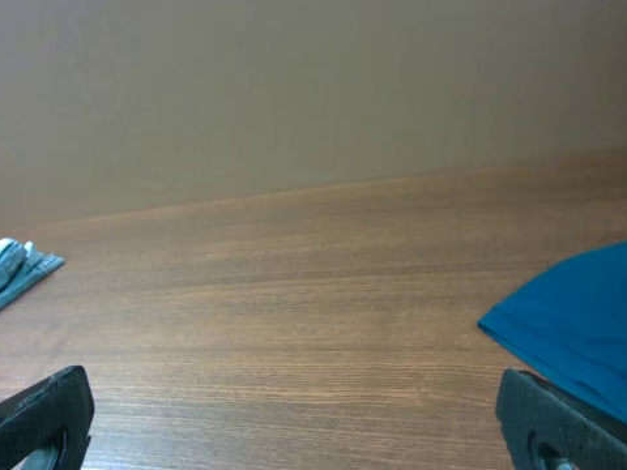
For point 622,64 and point 448,276, whose distance to the camera is larger?
Answer: Point 622,64
How distant is point 448,276 from point 622,64? A rough figure will do.
Answer: Around 352 millimeters
Does point 17,319 appear closer to the camera than point 22,191 in this picture? True or false?
Answer: True
Point 18,426 — depth? A rough figure will do.
Answer: Around 69 millimeters
